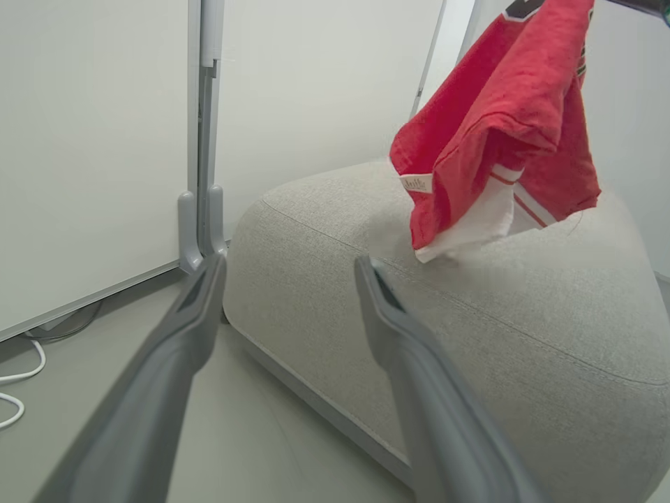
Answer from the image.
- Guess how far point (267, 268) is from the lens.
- That's 46.7 centimetres.
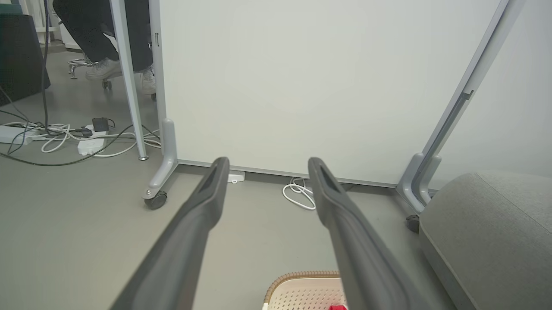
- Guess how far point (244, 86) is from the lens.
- That's 66.9 centimetres.
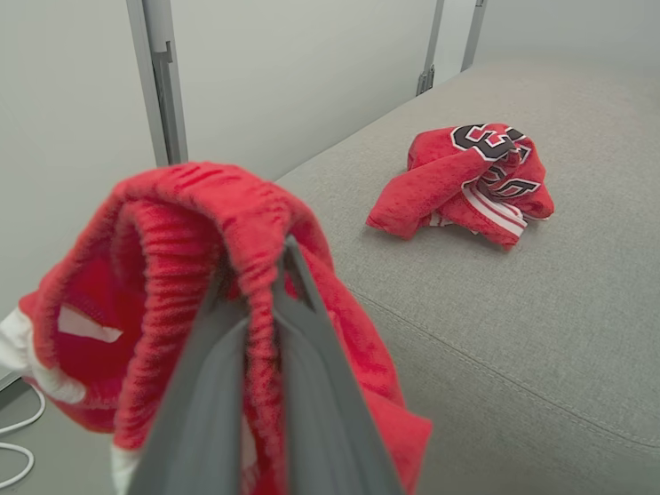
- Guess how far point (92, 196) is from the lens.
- That's 63.2 centimetres.
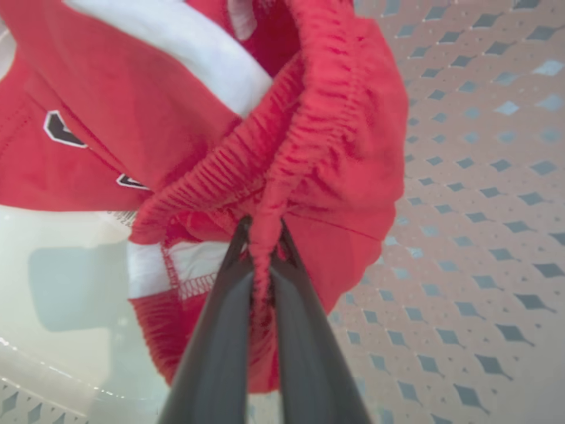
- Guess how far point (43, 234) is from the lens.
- That's 13.8 centimetres.
